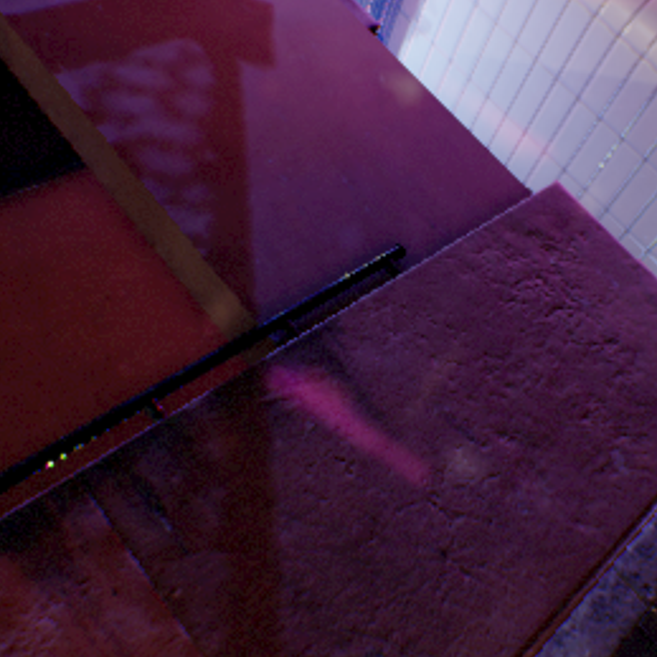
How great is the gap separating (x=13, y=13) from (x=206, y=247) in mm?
1209

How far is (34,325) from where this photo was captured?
377cm

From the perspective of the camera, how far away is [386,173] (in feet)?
10.0

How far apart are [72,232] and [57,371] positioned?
745 mm

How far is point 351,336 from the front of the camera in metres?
2.50

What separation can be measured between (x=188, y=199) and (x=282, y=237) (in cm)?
34

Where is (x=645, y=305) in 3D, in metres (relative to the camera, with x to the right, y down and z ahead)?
(1.16, -0.09, 2.83)

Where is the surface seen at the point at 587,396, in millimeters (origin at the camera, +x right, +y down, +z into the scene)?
(845, 213, 2574)

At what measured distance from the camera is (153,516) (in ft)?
6.94

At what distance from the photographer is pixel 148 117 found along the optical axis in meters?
2.92

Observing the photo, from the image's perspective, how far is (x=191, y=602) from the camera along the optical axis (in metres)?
2.03

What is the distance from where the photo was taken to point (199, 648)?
6.52 feet

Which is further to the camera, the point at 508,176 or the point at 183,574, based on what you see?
the point at 508,176

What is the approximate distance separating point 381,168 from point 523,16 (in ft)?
15.9

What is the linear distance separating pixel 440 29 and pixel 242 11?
5117mm

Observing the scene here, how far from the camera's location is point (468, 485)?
2328 mm

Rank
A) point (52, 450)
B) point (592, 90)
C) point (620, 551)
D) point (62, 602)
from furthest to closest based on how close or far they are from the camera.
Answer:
point (592, 90) > point (620, 551) > point (52, 450) > point (62, 602)

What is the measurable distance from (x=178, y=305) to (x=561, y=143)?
15.8 ft

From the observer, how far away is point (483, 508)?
230cm

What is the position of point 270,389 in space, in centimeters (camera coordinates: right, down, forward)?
(-15, 16, 235)

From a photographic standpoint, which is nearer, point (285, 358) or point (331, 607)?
point (331, 607)

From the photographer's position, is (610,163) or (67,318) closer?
(67,318)

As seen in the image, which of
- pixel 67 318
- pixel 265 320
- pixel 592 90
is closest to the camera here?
pixel 265 320
